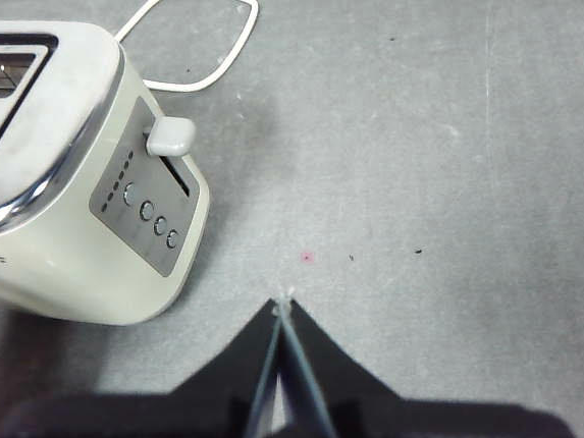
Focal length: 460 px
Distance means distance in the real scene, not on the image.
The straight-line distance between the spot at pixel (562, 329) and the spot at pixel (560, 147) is 15.6 cm.
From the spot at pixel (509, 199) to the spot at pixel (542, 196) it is 2.5 cm.
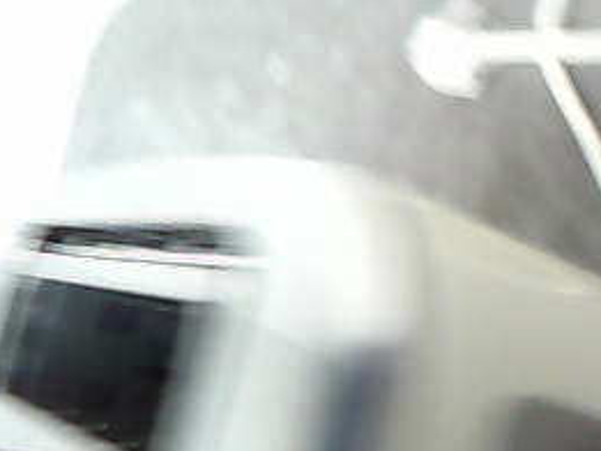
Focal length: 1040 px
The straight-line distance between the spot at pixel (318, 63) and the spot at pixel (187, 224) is 40.7 cm.
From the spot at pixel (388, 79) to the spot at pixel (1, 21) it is 57.2 cm.
